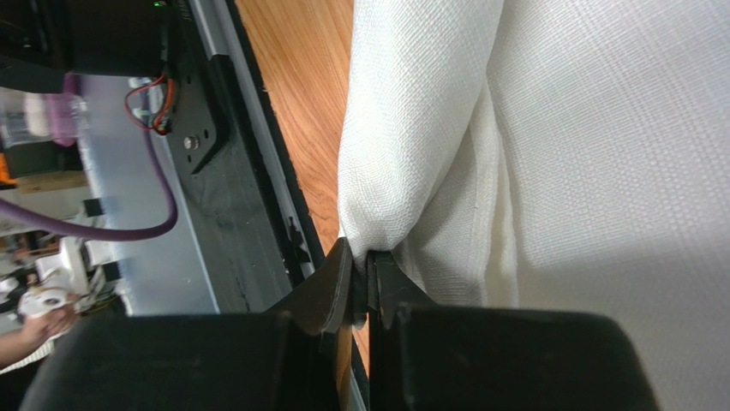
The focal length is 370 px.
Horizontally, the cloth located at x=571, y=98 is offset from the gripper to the right.
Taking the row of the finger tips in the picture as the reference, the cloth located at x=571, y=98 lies above it.
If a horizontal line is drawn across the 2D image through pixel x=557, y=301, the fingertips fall above it.
